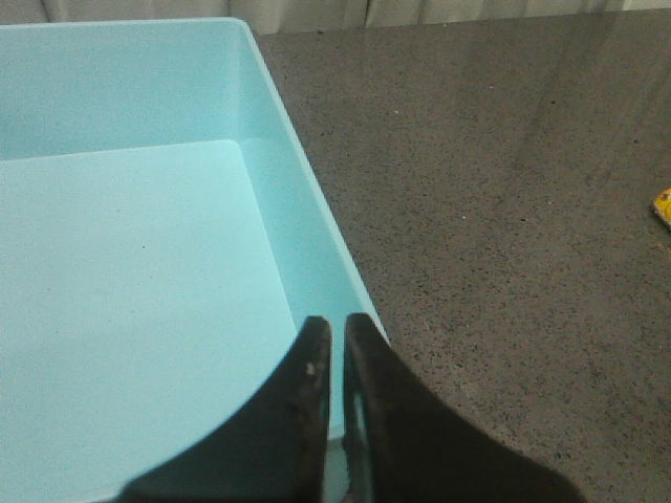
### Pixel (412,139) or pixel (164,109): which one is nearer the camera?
pixel (164,109)

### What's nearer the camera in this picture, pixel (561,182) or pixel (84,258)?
pixel (84,258)

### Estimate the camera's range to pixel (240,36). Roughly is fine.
37 cm

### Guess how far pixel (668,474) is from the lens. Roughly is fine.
27 cm

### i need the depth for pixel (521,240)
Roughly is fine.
39 cm

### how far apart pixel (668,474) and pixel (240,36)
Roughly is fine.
37 cm

